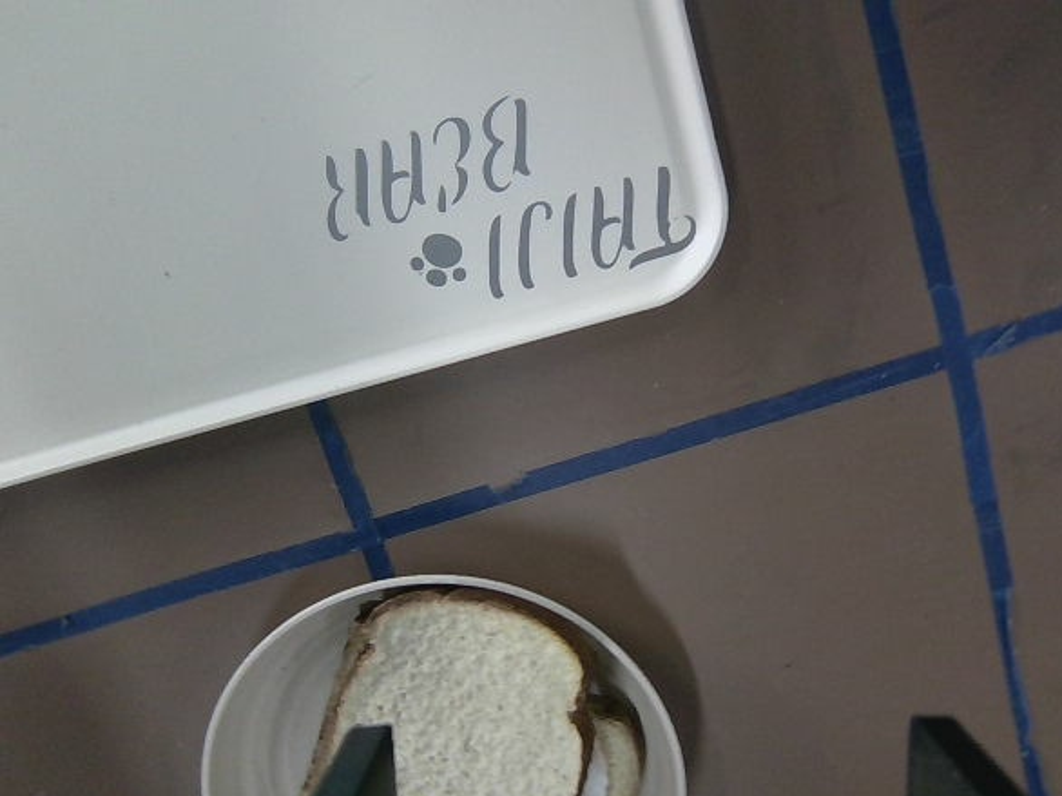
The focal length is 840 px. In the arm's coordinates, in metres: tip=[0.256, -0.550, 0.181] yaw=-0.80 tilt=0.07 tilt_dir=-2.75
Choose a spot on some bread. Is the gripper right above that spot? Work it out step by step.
Bread: pixel (477, 684)
Spot straight below the gripper: (624, 499)
Gap right in the image ≈ -0.058 m
Gap up in the image ≈ -0.065 m
Image right, in the arm's axes = (cos(yaw), sin(yaw)) = (cos(-0.80), sin(-0.80)) = (0.697, -0.717)
Image up, in the arm's axes = (-sin(yaw), cos(yaw)) = (0.717, 0.697)
Move = gap right · image right + gap up · image up = -0.058 · (0.697, -0.717) + (-0.065) · (0.717, 0.697) = (-0.087, -0.004) m
Goal = tip + move = (0.256, -0.550) + (-0.087, -0.004) = (0.169, -0.554) m
Distance to move = √((-0.087)² + (-0.004)²) = 0.087 m
Lined up (within 0.02 m)? 0.087 ≥ 0.02, so no
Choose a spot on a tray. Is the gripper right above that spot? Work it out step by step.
Tray: pixel (279, 203)
Spot straight below the gripper: (624, 499)
Gap right in the image ≈ -0.127 m
Gap up in the image ≈ 0.118 m
Image right, in the arm's axes = (cos(yaw), sin(yaw)) = (cos(-0.80), sin(-0.80)) = (0.697, -0.717)
Image up, in the arm's axes = (-sin(yaw), cos(yaw)) = (0.717, 0.697)
Move = gap right · image right + gap up · image up = -0.127 · (0.697, -0.717) + 0.118 · (0.717, 0.697) = (-0.004, 0.173) m
Goal = tip + move = (0.256, -0.550) + (-0.004, 0.173) = (0.252, -0.377) m
Distance to move = √((-0.004)² + 0.173²) = 0.173 m
Lined up (within 0.02 m)? 0.173 ≥ 0.02, so no
